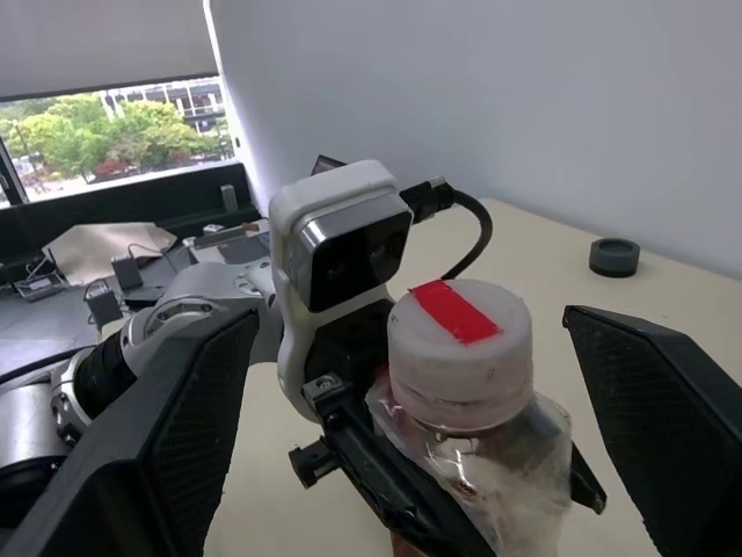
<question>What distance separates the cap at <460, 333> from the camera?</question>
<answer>107 millimeters</answer>
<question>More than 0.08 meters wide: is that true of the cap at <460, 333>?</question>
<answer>no</answer>
